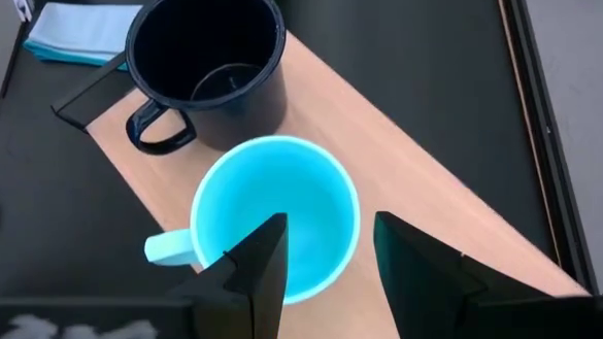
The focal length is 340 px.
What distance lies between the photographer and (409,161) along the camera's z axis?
267mm

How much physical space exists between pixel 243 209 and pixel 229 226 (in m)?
0.018

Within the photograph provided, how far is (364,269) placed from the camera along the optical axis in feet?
0.799

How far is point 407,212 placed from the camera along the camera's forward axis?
0.837ft

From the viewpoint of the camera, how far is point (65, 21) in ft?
1.599

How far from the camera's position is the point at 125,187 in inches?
16.61

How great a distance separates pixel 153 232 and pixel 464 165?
38.8 cm

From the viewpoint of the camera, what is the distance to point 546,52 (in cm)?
142.3

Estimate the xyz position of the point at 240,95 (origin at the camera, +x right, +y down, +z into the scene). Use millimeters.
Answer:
(-35, -42, 191)

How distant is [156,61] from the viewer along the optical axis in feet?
0.749

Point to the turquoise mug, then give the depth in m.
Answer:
[299, 188], 0.222 m

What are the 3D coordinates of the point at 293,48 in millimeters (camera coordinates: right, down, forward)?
(-8, -109, 302)

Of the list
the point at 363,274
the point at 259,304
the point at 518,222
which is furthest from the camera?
the point at 518,222

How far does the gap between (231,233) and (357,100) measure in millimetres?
155

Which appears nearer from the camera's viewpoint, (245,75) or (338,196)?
(338,196)

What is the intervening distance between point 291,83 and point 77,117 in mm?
184

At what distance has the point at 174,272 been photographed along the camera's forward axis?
0.388m

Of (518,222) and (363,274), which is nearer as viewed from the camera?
(363,274)
